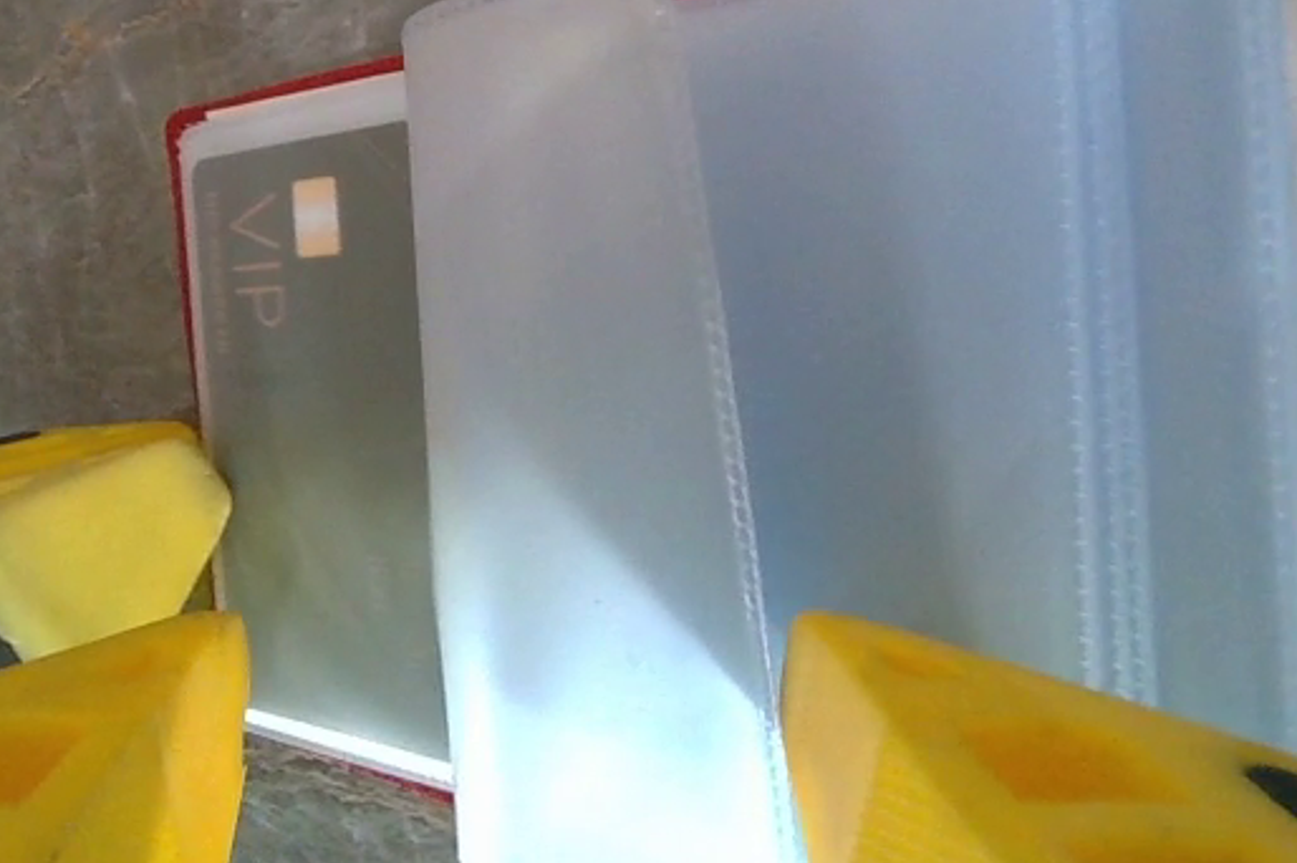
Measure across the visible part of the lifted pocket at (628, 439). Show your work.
Real span ≈ 3.2 cm
Opposite edges: (430, 464), (741, 425)
Span in pixels = √((741 − 430)² + (464 − 425)²) = 313 px
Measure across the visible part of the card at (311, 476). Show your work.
Real span ≈ 9.6 cm
Opposite edges: (288, 95), (329, 753)
Span in pixels = √((329 − 288)² + (753 − 95)²) = 659 px
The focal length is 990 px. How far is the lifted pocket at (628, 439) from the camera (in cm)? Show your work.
Depth = focal length × real span ÷ span in pixels = 990 × 3.2 ÷ 313 = 10.1 cm
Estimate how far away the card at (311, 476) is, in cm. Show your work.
Depth = focal length × real span ÷ span in pixels = 990 × 9.6 ÷ 659 = 14.4 cm
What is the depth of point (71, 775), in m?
0.064
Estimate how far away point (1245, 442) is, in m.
0.076
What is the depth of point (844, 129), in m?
0.090
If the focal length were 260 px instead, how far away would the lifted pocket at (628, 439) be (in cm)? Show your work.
Depth = focal length × real span ÷ span in pixels = 260 × 3.2 ÷ 313 = 2.7 cm
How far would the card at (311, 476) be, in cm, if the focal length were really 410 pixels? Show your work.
Depth = focal length × real span ÷ span in pixels = 410 × 9.6 ÷ 659 = 6.0 cm
